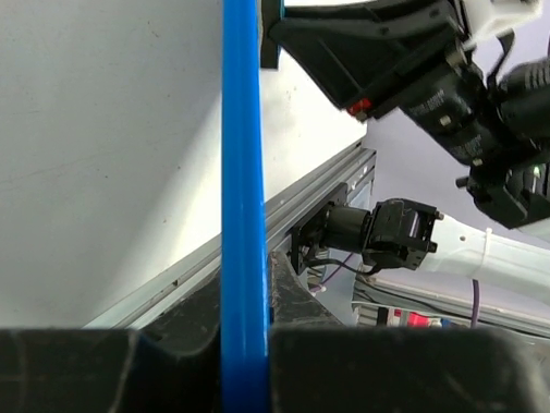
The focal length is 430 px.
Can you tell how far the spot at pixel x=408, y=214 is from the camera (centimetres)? About 53.5 centimetres
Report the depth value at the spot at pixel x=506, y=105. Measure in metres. About 0.313 metres
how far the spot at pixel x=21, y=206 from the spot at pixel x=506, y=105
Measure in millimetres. About 320 millimetres
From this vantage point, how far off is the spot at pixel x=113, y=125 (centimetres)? About 23.5 centimetres
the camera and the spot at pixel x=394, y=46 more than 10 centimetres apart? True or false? True
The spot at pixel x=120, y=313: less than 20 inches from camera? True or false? True
